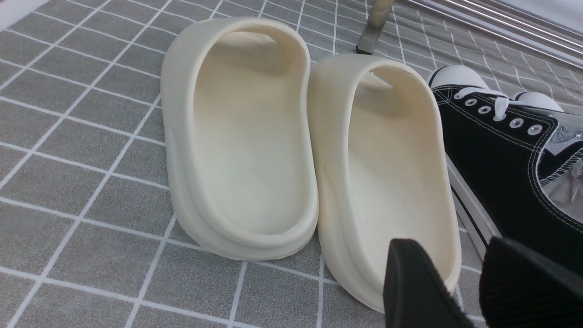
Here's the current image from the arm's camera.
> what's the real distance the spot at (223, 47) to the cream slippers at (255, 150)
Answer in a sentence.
The estimated distance from the cream slippers at (255, 150) to the spot at (223, 47) is 8.9 cm.
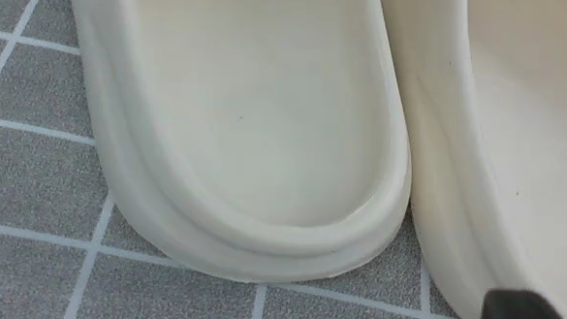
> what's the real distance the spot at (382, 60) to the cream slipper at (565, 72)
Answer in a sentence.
The estimated distance from the cream slipper at (565, 72) to the spot at (382, 60) is 8.0 cm.
